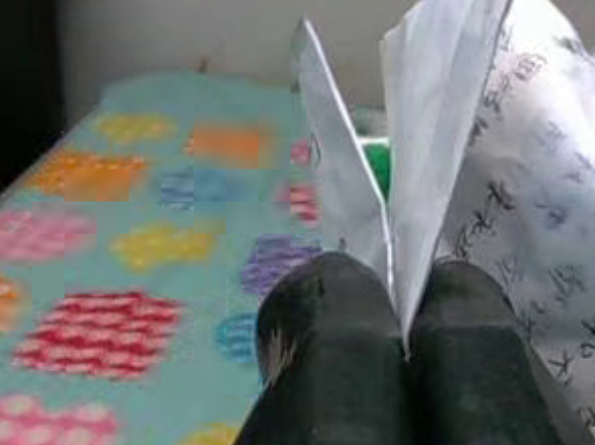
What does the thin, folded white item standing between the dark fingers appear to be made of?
Paper, or a similar thin sheet

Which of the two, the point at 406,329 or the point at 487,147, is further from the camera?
the point at 487,147

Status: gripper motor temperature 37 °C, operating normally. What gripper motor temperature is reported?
37 °C

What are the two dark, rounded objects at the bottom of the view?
The gripper's fingers

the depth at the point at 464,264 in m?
~0.097 metres

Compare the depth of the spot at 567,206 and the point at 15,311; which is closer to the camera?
the spot at 567,206

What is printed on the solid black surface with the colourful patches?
The surface is light teal, not black; it has colourful patterned shapes.

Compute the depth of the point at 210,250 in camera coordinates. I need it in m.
~0.920 metres

